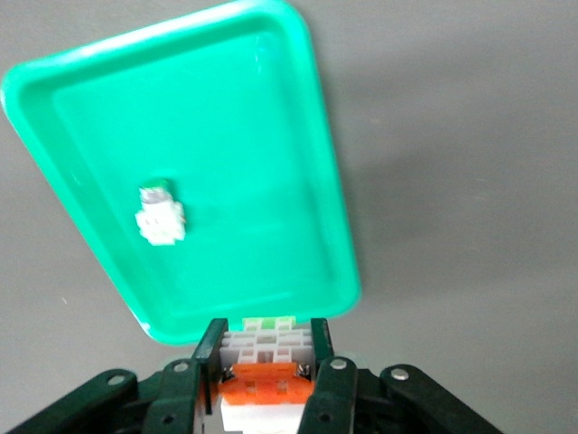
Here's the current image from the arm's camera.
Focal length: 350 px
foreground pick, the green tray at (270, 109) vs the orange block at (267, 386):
orange block
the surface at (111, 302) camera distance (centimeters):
43.8
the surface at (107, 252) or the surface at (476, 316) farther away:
surface at (476, 316)
